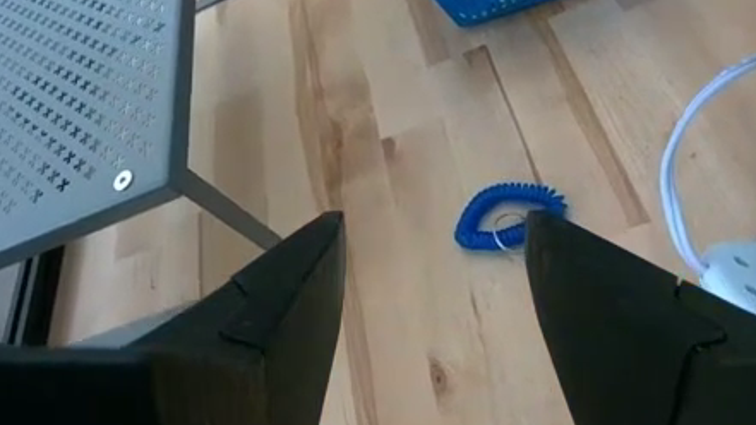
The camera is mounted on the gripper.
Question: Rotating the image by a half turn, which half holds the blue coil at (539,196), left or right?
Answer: left

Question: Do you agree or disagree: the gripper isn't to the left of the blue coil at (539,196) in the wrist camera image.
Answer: disagree

